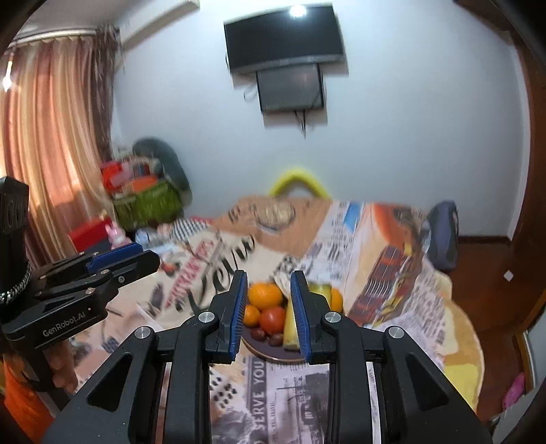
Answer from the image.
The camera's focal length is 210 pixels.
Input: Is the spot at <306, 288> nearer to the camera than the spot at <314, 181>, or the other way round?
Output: the spot at <306, 288>
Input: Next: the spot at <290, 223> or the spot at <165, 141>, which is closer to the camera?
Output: the spot at <290, 223>
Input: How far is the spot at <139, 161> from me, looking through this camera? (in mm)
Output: 1422mm
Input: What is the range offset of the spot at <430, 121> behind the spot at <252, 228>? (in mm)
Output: 316mm
